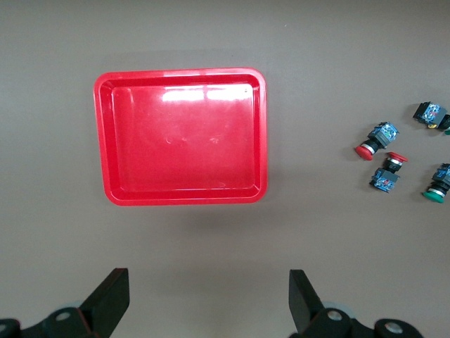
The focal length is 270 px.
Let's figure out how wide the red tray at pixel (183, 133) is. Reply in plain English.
I'd estimate 32.8 cm.
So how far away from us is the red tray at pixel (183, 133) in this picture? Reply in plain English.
Maybe 55.9 cm.
